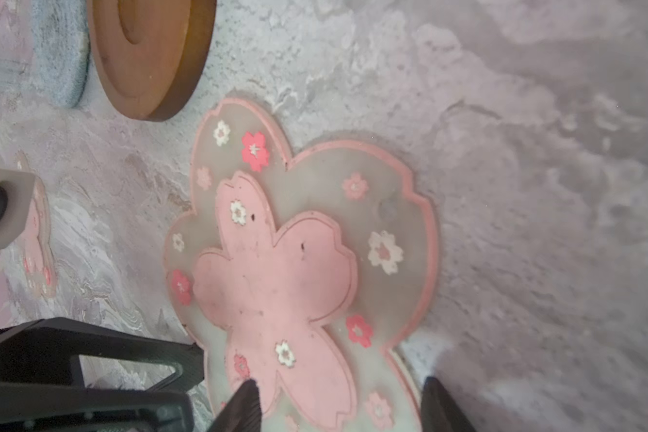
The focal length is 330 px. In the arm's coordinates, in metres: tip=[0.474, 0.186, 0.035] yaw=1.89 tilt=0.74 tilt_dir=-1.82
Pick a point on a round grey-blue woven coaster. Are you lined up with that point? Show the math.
Round grey-blue woven coaster: pixel (59, 23)
Going straight down, the gripper lands at: (366, 369)
Offset right in the picture ~ -0.244 m
Offset up in the picture ~ 0.158 m
Picture right, in the arm's axes = (cos(yaw), sin(yaw)) = (cos(1.89), sin(1.89)) = (-0.314, 0.949)
Picture up, in the arm's axes = (-sin(yaw), cos(yaw)) = (-0.949, -0.314)
Move = offset right * picture right + offset up * picture up = -0.244 * (-0.314, 0.949) + 0.158 * (-0.949, -0.314) = (-0.073, -0.281) m
Target = tip + move = (0.474, 0.186) + (-0.073, -0.281) = (0.401, -0.095) m
Length of the move = sqrt((-0.073)**2 + (-0.281)**2) = 0.290 m
Lined up (within 0.02 m)? 0.290 >= 0.02, so no
